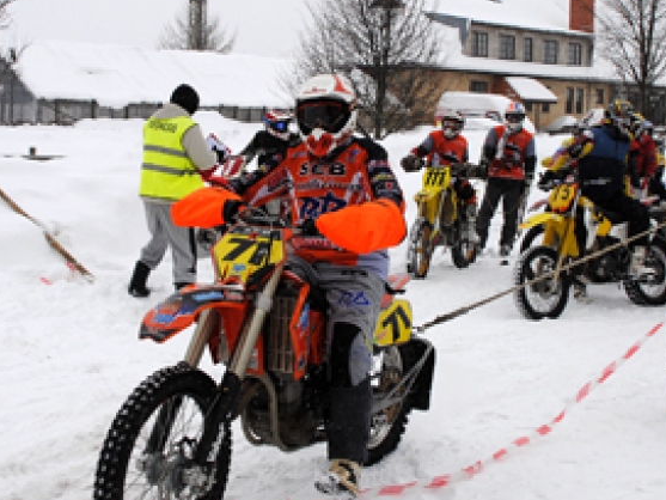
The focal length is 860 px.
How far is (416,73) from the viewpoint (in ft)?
70.0

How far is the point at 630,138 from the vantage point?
935cm

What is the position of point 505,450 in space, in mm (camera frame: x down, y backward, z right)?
(1159, -5027, 997)

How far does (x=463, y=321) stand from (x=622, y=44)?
85.2 feet

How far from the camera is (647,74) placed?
30.9 meters

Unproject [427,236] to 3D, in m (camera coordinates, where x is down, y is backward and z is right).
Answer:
(-0.18, -11.02, 1.21)

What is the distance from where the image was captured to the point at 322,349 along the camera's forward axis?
408 centimetres

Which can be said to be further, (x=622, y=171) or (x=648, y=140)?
(x=648, y=140)

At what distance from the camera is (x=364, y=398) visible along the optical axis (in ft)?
13.2

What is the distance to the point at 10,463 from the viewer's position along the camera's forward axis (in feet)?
15.3

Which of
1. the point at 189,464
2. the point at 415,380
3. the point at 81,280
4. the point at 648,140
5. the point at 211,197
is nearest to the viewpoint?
the point at 189,464

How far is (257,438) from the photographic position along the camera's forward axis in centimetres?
403

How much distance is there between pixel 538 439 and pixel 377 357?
1197 mm

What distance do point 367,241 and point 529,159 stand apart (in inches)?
384

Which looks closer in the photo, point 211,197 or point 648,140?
point 211,197

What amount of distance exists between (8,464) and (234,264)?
1.93 meters

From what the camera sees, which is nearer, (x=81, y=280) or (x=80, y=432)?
(x=80, y=432)

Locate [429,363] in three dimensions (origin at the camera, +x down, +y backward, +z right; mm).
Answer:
(649, -4968, 557)

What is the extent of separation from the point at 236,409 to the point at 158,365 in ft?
10.2

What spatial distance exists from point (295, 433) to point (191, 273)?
15.4 ft

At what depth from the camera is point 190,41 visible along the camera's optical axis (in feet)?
180

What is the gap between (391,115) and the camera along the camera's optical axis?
848 inches

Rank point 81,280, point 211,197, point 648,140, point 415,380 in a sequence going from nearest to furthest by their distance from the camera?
point 211,197, point 415,380, point 81,280, point 648,140
